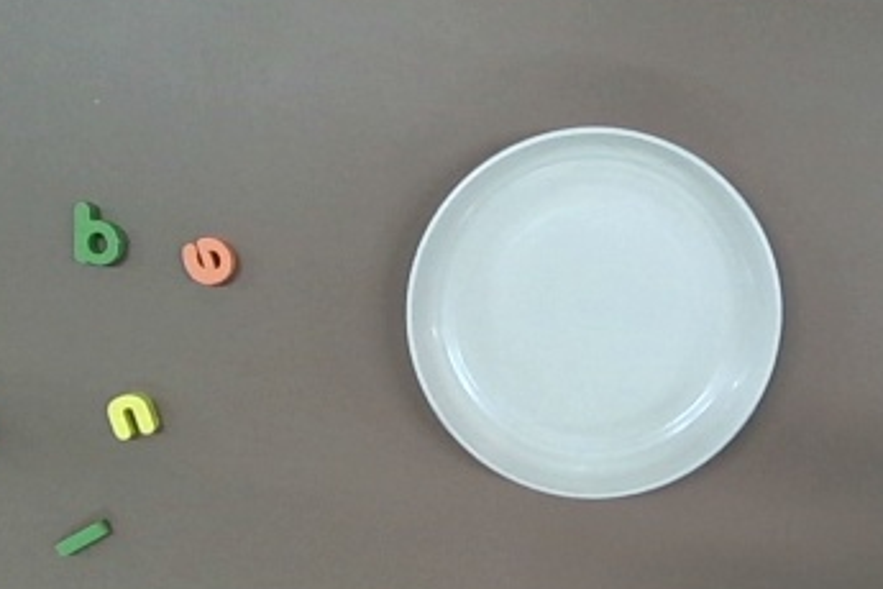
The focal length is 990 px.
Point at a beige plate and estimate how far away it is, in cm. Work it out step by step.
Pixel: (595, 311)
Opposite edges: (405, 313), (781, 313)
Apparent span = 781 - 405 = 376 px
Actual span ≈ 19.9 cm
Depth = focal length · actual span / apparent span = 990 · 19.9 / 376 = 52.4 cm
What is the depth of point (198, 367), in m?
0.553
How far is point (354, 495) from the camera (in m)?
0.569
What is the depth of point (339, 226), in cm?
53.7
